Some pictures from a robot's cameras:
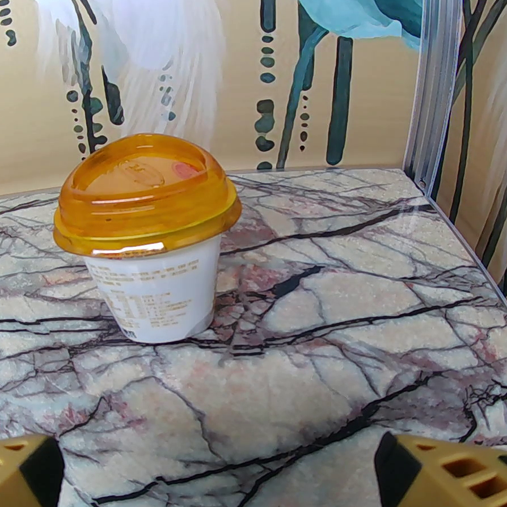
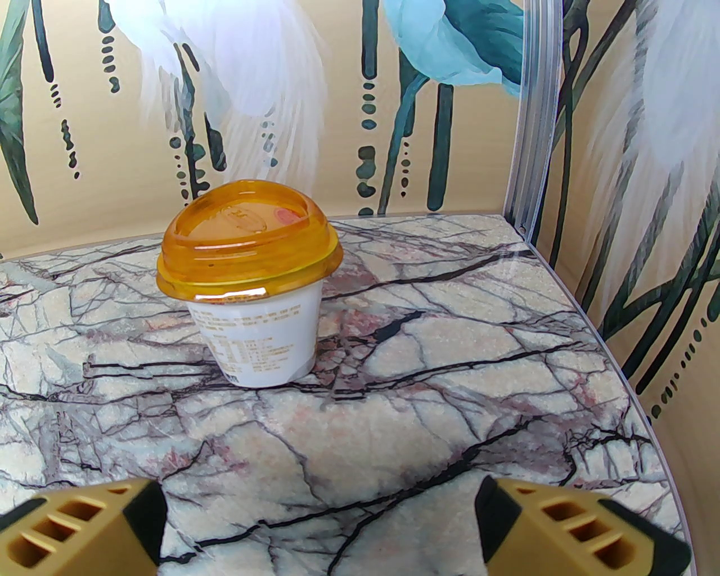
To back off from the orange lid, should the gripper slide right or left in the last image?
right
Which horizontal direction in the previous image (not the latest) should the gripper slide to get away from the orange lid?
right
